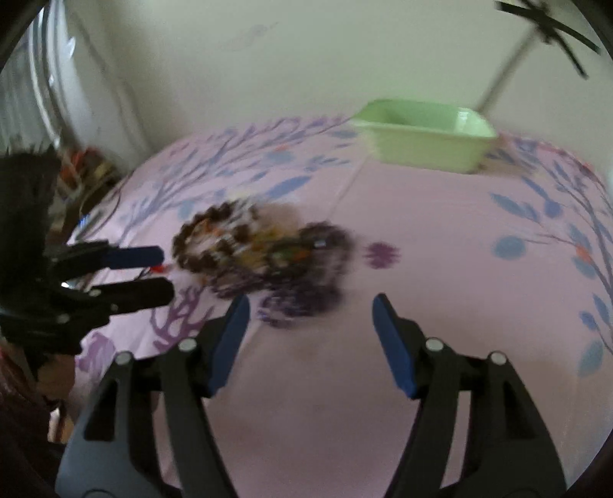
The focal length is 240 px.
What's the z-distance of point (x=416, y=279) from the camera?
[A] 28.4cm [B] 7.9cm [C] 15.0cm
[C] 15.0cm

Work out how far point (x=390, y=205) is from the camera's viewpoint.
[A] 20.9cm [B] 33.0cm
[A] 20.9cm

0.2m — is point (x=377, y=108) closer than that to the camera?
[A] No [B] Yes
[A] No

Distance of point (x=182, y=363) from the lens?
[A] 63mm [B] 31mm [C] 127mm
[A] 63mm

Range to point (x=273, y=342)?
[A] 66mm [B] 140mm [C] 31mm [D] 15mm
[B] 140mm

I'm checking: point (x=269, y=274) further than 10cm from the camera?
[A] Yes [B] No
[A] Yes

